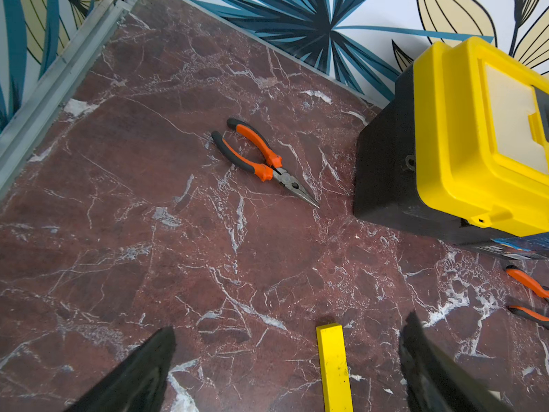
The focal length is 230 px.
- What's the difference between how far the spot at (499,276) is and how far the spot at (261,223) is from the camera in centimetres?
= 9.6
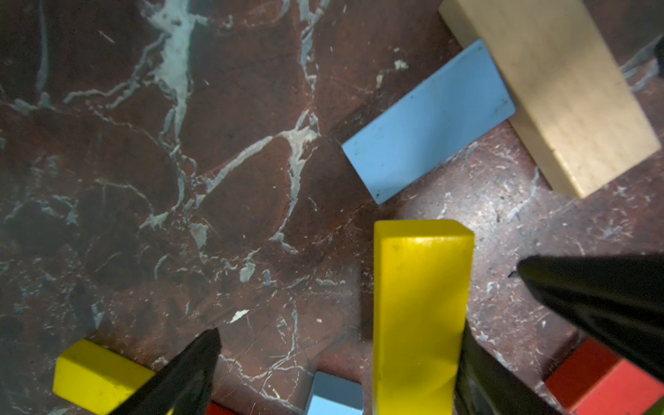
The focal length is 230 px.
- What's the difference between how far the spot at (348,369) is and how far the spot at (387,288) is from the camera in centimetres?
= 6.1
